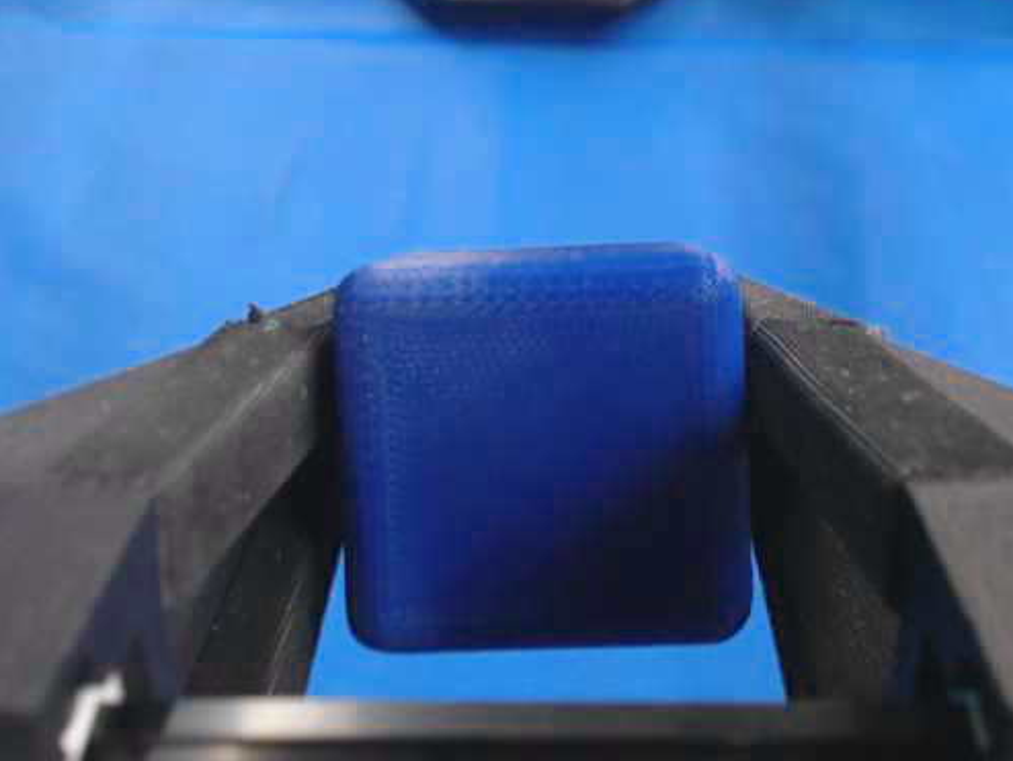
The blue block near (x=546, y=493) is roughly 4.2 centimeters across.
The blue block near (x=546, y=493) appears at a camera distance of 13.7 centimeters.
